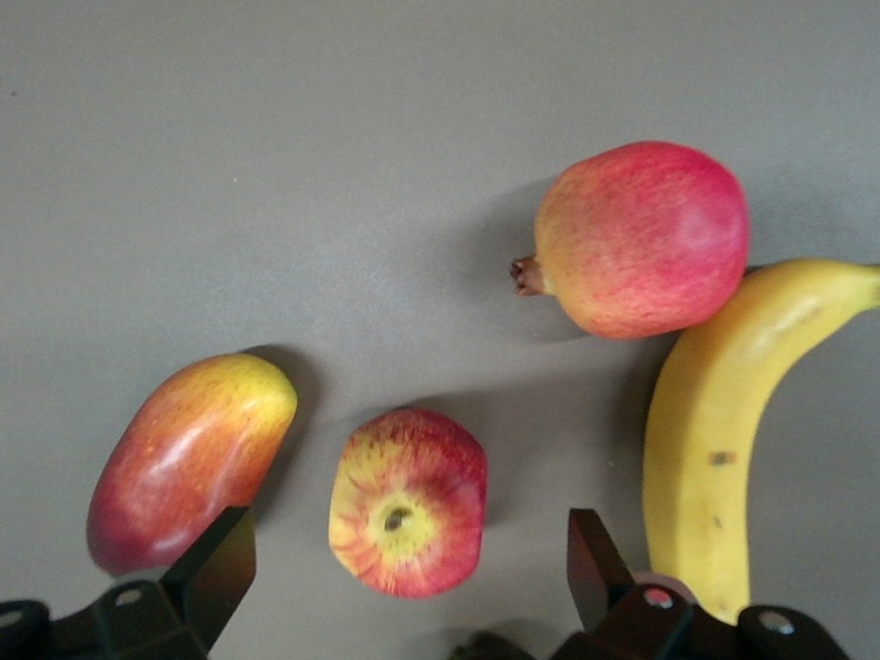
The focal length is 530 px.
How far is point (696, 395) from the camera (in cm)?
21.3
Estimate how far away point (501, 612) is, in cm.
26.8
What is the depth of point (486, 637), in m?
0.270
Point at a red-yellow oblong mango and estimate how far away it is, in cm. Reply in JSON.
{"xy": [187, 461], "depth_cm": 21.9}
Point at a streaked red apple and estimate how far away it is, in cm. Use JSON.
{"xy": [407, 501], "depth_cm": 20.3}
